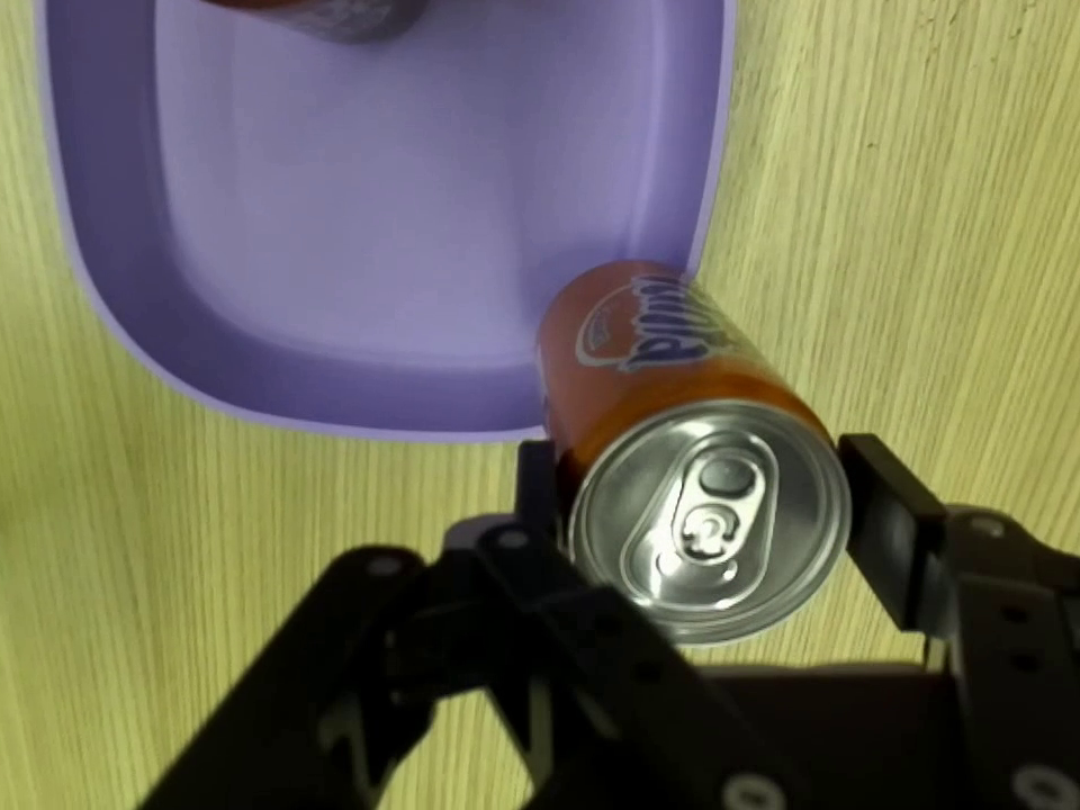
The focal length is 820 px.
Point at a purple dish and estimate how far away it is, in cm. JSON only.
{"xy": [343, 204], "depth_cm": 26.1}
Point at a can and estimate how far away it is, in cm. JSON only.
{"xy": [699, 465], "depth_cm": 15.3}
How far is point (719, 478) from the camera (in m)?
0.154
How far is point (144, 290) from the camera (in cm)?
25.1
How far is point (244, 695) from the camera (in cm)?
9.2
